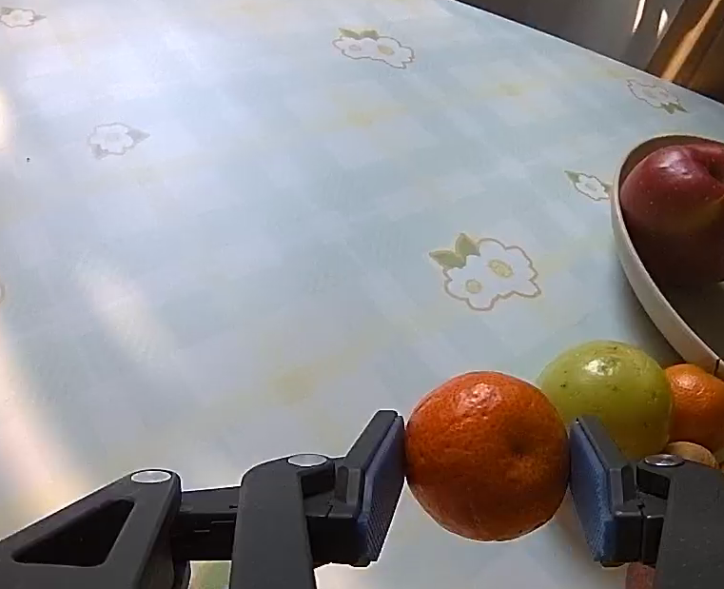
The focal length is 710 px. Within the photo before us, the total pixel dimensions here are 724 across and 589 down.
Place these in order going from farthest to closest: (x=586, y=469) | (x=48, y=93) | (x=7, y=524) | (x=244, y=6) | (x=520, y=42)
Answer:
1. (x=520, y=42)
2. (x=244, y=6)
3. (x=48, y=93)
4. (x=7, y=524)
5. (x=586, y=469)

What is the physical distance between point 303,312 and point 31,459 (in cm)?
10.4

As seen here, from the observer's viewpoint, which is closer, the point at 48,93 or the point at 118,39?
the point at 48,93

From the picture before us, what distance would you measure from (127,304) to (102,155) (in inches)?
2.95

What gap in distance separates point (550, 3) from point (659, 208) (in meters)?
0.793

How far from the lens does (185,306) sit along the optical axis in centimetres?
23.1

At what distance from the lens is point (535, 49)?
429 millimetres

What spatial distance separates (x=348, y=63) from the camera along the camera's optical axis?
1.168 ft

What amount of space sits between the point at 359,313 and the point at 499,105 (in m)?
0.177

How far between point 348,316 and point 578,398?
85 millimetres

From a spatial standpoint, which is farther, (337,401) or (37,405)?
(337,401)

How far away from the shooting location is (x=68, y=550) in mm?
85

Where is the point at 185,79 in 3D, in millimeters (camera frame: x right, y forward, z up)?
(-84, 312, 97)

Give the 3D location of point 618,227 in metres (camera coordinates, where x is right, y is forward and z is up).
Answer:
(0.104, 0.276, 0.027)

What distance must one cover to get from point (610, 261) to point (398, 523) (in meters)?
0.166

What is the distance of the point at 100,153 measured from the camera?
267mm

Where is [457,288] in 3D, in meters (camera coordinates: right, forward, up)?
(0.036, 0.268, 0.002)

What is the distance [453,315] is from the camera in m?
0.258

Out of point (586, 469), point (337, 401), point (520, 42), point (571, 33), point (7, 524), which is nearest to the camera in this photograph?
point (586, 469)

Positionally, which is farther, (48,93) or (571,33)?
(571,33)

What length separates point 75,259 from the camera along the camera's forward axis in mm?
231

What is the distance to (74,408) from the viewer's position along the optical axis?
196mm

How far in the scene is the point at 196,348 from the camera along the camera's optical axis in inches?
8.73
